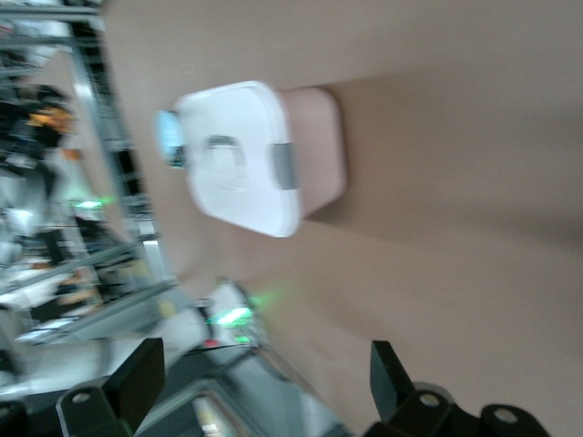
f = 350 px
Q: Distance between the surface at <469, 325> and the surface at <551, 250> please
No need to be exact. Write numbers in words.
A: Seventeen centimetres
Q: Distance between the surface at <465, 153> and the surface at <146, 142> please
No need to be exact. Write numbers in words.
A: One hundred twenty-two centimetres
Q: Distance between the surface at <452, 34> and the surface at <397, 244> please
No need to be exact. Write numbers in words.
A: Thirty centimetres
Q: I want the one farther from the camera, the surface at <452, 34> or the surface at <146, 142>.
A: The surface at <146, 142>
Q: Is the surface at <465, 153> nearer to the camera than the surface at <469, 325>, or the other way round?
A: The surface at <465, 153>
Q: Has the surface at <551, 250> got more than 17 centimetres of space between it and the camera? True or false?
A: True
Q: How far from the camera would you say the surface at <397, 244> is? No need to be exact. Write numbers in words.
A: Fifty-seven centimetres
